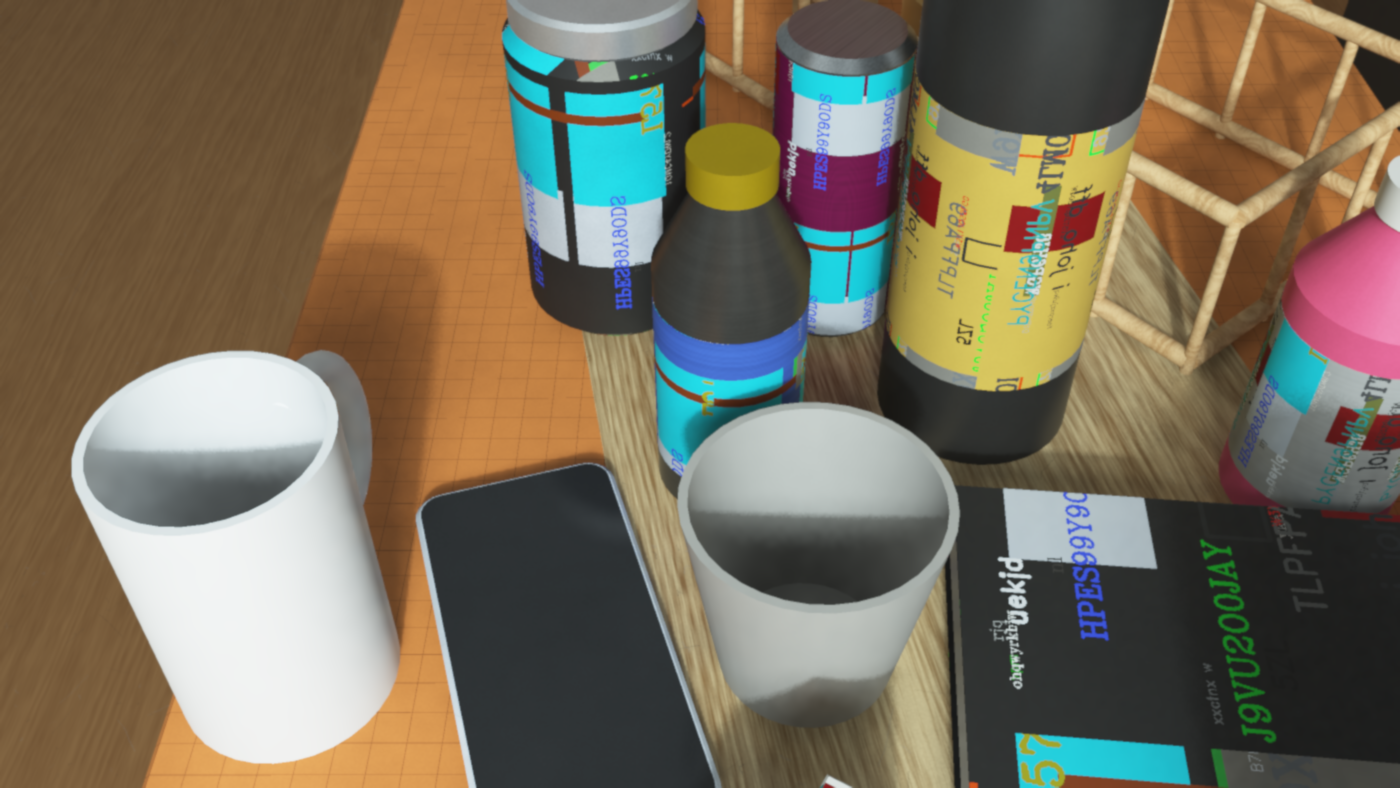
In this picture, how far from the camera is the can at (844, 150), in centimeters? Reply in plain English. -> The depth of the can at (844, 150) is 51.1 cm.
In this picture, how far from the camera is pixel (611, 8), in centimeters? Reply in plain English. -> The depth of pixel (611, 8) is 48.8 cm.
In this picture, how far from the camera is the mug at (266, 579), in centimeters? Reply in plain English. -> The depth of the mug at (266, 579) is 37.8 cm.
In this picture, how far from the camera is the bottle at (726, 295), in centimeters? Reply in plain English. -> The depth of the bottle at (726, 295) is 43.7 cm.
